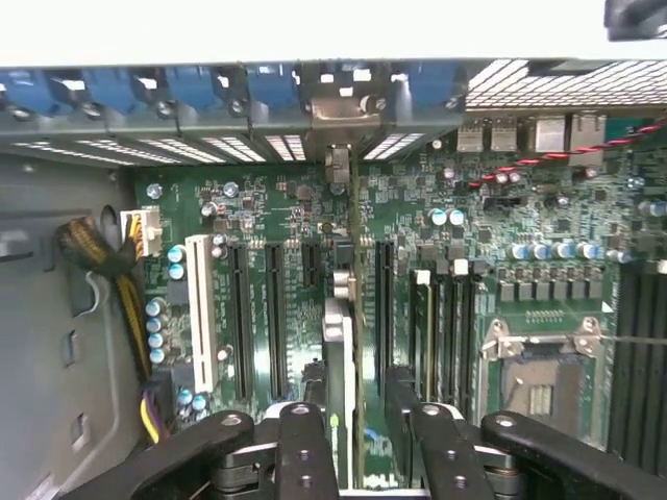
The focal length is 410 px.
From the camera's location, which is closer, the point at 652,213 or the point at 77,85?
the point at 77,85

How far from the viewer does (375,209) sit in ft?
0.751

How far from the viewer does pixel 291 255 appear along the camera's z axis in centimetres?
23.1

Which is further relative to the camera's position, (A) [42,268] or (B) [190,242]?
(B) [190,242]

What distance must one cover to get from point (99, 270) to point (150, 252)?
46 millimetres

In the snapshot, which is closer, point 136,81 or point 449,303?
point 136,81

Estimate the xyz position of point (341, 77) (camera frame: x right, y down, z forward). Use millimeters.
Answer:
(2, -49, 113)

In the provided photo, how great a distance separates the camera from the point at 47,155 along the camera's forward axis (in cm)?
15.1

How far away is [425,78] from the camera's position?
0.104 metres

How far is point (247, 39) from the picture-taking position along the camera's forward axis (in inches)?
2.94

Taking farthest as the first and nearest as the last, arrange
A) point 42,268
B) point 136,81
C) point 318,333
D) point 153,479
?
point 318,333, point 42,268, point 136,81, point 153,479

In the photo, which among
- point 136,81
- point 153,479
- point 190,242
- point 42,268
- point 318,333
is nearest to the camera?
point 153,479

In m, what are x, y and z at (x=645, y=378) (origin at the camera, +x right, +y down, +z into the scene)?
(0.190, 0.075, 0.246)

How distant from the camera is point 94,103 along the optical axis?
11.2 centimetres

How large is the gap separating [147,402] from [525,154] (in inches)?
9.31

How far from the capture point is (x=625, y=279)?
23.8 centimetres

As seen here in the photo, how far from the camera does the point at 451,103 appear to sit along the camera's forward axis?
4.56 inches

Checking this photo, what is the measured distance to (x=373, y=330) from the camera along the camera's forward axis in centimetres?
23.6

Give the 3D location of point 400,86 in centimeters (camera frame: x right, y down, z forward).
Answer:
(1.9, -4.7, 11.5)

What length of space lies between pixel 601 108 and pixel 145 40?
0.201 m

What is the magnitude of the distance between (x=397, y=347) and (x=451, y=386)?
4.1 centimetres

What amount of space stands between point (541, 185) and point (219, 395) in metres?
0.219

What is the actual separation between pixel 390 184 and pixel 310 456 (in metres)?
0.168
